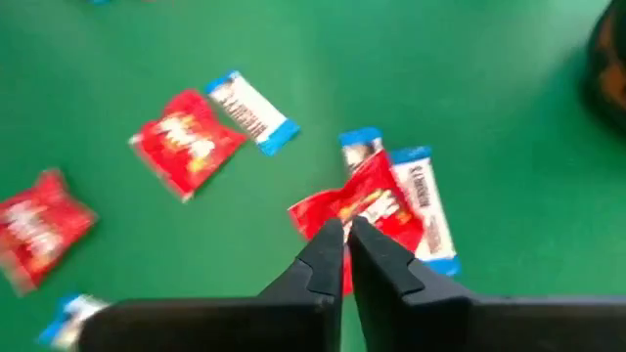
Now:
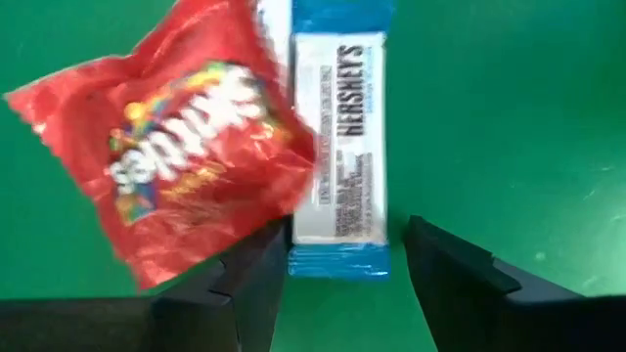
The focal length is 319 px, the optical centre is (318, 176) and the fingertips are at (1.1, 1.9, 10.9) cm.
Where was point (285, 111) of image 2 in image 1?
[407, 207]
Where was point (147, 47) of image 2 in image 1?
[348, 185]
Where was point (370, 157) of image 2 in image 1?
[435, 217]
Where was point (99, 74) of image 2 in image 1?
[324, 198]
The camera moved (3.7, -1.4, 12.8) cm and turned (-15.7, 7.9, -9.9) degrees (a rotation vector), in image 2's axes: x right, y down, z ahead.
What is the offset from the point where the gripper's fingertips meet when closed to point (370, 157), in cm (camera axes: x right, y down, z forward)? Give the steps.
Match in image 1: (435, 217)
Lens distortion: small, but the parallax is too slight for a reliable depth
Estimated depth ≈ 10.4 cm
Right of the camera = (x - centre x) · depth / focal length = (370 - 318) · 10.4 / 319 = 1.7 cm
Down from the camera = (y - centre y) · depth / focal length = (157 - 176) · 10.4 / 319 = -0.6 cm
Offset = (right, down, depth) - fingertips = (1.7, -0.6, 10.4) - (1.1, 1.9, 10.9) = (0.6, -2.5, -0.5) cm
Between the fingers? no
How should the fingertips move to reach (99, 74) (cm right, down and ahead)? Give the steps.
Match in image 1: (324, 198)
Lens distortion: small
Without the rotation = (324, 198) rotated by (15.7, -7.9, 9.9) degrees = (283, 107)
Shift in x = 283 - 99 = 184 px
Pixels from centre = 283 - 318 = -35 px
Depth = (focal length · move right - pixels from centre · move ahead) / shift = (319 · 3.7 - (-35) · 12.8) / 184 = (1180.3 - (-448)) / 184 = 1628.3 / 184 = 8.8 cm
Right of the camera = (x - centre x) · depth / focal length = (99 - 318) · 8.8 / 319 = -6.0 cm
Down from the camera = (y - centre y) · depth / focal length = (74 - 176) · 8.8 / 319 = -2.8 cm
Offset = (right, down, depth) - fingertips = (-6.0, -2.8, 8.8) - (1.1, 1.9, 10.9) = (-7.1, -4.7, -2.1) cm
Between the fingers? no
